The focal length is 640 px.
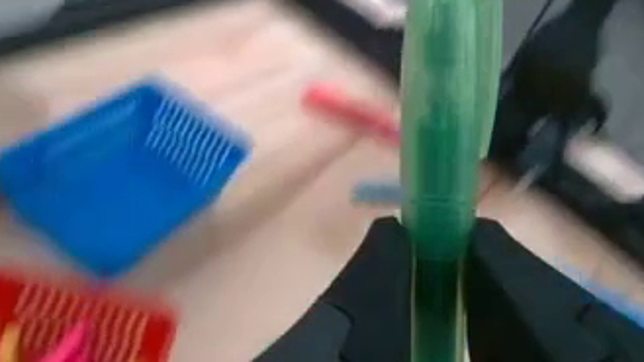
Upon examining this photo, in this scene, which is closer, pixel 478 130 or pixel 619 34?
pixel 478 130

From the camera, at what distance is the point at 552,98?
646 millimetres

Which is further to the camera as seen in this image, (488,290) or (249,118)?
(249,118)

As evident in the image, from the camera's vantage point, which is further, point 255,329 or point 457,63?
point 255,329

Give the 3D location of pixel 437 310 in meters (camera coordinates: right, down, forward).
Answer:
(0.018, 0.020, 0.099)

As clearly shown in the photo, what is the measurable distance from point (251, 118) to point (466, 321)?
0.551 metres

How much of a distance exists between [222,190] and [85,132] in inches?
4.69

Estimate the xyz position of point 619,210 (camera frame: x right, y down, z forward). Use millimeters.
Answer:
(328, 33, 672)

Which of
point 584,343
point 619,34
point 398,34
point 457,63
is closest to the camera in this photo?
point 584,343

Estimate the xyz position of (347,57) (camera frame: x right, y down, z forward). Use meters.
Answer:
(0.032, -0.152, 0.772)

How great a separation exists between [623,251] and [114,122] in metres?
0.537

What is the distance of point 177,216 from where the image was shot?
0.484m

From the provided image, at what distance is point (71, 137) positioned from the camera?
0.495 metres

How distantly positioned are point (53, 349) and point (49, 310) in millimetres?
31

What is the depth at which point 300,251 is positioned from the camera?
0.543m

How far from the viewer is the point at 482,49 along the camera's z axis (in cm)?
9.3

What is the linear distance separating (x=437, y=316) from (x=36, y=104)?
48.8cm

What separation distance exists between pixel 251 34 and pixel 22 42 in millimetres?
240

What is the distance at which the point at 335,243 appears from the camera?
561 millimetres

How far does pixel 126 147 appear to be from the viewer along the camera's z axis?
1.816 feet

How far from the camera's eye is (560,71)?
2.039 feet

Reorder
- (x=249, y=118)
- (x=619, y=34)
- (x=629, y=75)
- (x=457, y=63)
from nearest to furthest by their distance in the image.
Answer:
1. (x=457, y=63)
2. (x=249, y=118)
3. (x=629, y=75)
4. (x=619, y=34)

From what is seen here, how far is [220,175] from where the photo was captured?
50.1cm
